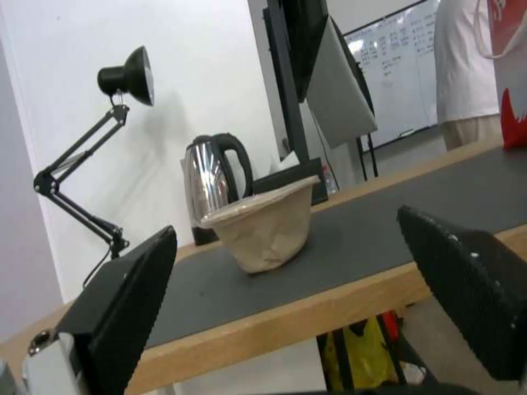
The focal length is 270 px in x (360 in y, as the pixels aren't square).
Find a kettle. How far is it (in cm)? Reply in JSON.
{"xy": [211, 190], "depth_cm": 78.7}
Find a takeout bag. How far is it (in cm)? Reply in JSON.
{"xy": [515, 116], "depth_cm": 51.5}
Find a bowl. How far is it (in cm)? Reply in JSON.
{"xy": [262, 228], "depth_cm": 31.6}
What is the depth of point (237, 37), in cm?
87.9
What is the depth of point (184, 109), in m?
0.90
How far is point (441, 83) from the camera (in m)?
1.24
